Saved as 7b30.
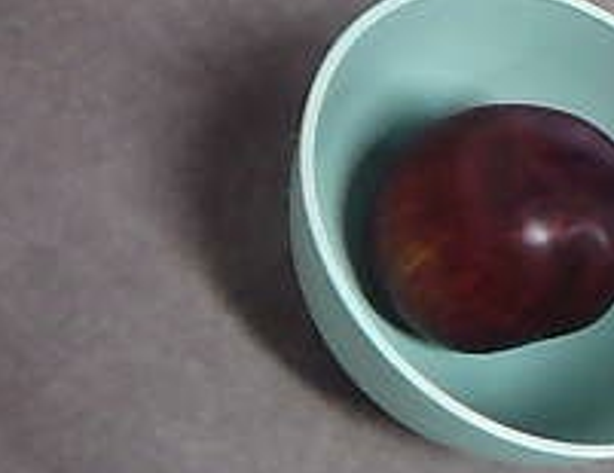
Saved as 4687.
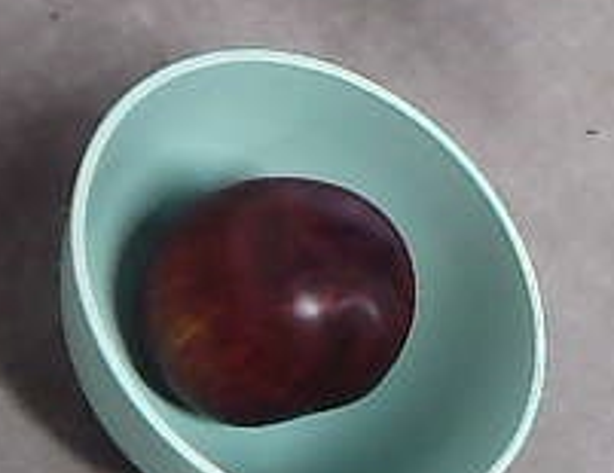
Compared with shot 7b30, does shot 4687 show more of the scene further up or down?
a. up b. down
a
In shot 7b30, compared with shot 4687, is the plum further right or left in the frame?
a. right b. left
a
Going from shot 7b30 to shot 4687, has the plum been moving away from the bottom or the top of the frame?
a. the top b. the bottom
a
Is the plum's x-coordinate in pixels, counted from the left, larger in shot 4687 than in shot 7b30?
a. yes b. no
b
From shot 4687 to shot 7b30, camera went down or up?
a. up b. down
b
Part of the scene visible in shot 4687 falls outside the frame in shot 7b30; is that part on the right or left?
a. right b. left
a
